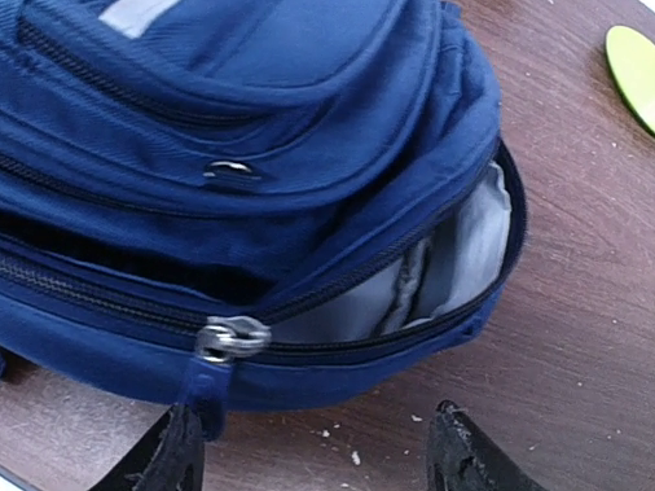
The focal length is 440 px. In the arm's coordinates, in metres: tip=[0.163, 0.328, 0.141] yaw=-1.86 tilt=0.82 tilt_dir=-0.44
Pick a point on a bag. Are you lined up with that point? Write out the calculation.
Bag: pixel (203, 171)
Where the gripper would land if it went straight down: (301, 417)
Offset right in the image ~ -0.027 m
Offset up in the image ~ 0.061 m
Image right, in the arm's axes = (cos(yaw), sin(yaw)) = (cos(-1.86), sin(-1.86)) = (-0.285, -0.958)
Image up, in the arm's axes = (-sin(yaw), cos(yaw)) = (0.958, -0.285)
Move = offset right * image right + offset up * image up = -0.027 * (-0.285, -0.958) + 0.061 * (0.958, -0.285) = (0.066, 0.008) m
New position = tip + move = (0.163, 0.328) + (0.066, 0.008) = (0.229, 0.336) m
Distance to move = sqrt(0.066**2 + 0.008**2) = 0.066 m
Lined up (within 0.02 m)? 0.066 >= 0.02, so no
